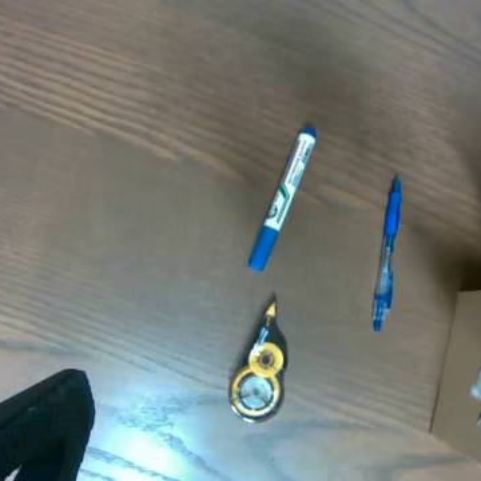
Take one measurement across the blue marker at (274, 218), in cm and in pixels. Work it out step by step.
Actual size: about 14.0 cm
Opposite edges: (255, 269), (311, 127)
Size in pixels = sqrt((311 - 255)^2 + (269 - 127)^2) = 153 px
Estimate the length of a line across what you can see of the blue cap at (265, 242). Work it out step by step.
Actual size: about 3.7 cm
Opposite edges: (255, 267), (271, 228)
Size in pixels = sqrt((271 - 255)^2 + (267 - 228)^2) = 42 px
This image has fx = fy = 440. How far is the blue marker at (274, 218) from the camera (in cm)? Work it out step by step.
Distance from the camera = focal length * actual size / size in pixels = 440 * 14.0 / 153 = 40.3 cm
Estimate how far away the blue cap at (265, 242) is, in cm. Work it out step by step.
Distance from the camera = focal length * actual size / size in pixels = 440 * 3.7 / 42 = 38.8 cm
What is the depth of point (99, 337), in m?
0.359
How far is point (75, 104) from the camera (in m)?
0.383
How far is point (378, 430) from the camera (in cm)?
38.2
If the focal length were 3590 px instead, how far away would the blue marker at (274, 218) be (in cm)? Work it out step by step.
Distance from the camera = focal length * actual size / size in pixels = 3590 * 14.0 / 153 = 328.5 cm
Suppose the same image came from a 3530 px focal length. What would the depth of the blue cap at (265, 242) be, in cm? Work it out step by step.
Distance from the camera = focal length * actual size / size in pixels = 3530 * 3.7 / 42 = 311.0 cm
